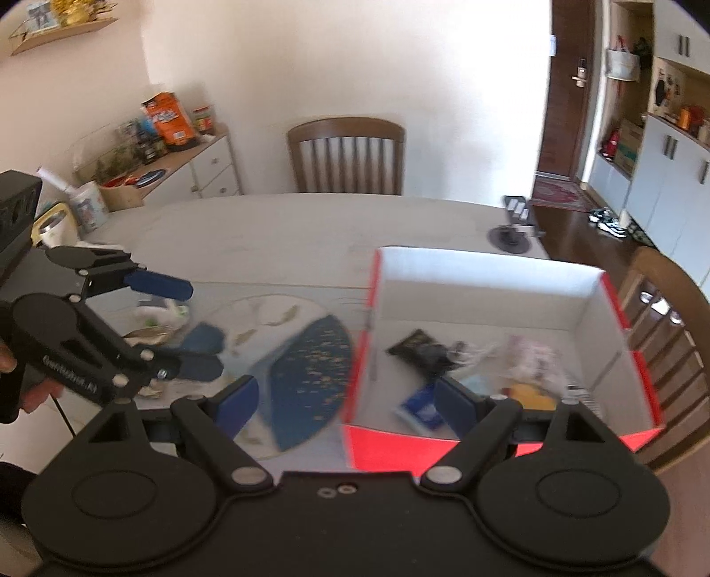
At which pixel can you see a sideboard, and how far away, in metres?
(187, 169), 0.987 metres

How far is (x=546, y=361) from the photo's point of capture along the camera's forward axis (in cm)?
30.0

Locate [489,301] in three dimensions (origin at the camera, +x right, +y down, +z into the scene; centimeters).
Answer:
(17.2, -0.5, 38.0)

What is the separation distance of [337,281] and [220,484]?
44.2cm

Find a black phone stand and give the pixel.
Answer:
(510,233)

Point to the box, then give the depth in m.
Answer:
[481, 288], 0.369 m

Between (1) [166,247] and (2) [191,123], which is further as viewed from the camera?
(2) [191,123]

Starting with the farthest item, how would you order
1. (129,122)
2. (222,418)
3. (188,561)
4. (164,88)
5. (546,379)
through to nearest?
1. (164,88)
2. (129,122)
3. (546,379)
4. (222,418)
5. (188,561)

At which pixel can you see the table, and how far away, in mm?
(318, 237), 578 mm

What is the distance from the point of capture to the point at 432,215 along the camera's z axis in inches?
23.92

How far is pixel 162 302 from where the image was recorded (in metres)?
0.42

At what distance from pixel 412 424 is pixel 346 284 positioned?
0.788 ft

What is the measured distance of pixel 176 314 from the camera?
0.42m

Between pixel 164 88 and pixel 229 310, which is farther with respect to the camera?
pixel 164 88

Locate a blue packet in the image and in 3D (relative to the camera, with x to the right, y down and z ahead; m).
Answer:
(422, 409), at (0.074, 0.105, 0.317)

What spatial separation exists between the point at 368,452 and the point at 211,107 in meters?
1.43

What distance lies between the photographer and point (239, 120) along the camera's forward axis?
117.3 centimetres

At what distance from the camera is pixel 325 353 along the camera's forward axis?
39.9 cm

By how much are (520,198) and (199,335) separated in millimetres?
558

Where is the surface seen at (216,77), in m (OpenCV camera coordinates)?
(-0.533, -0.918, 1.030)

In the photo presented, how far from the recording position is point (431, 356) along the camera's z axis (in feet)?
1.12

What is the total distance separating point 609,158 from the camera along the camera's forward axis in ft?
6.17

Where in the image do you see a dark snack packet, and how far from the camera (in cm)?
(417, 344), 35.8 cm
